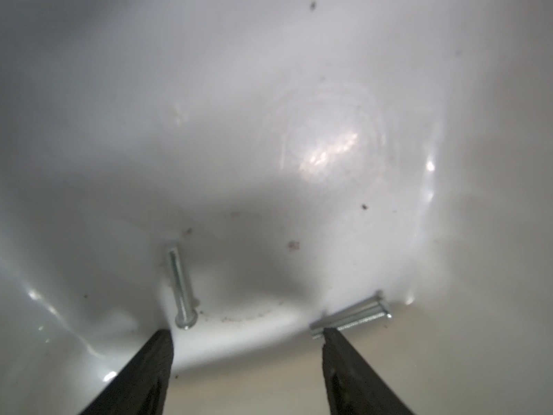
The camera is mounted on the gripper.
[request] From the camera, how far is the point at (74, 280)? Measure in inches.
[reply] 2.7 in.
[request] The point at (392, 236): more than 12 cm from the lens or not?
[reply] No.
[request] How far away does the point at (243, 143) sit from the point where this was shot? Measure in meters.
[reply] 0.060 m.
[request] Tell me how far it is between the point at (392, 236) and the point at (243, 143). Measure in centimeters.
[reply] 5.8 cm.
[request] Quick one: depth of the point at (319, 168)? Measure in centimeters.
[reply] 6.7 cm.
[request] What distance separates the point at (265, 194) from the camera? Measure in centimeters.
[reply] 6.7 cm.
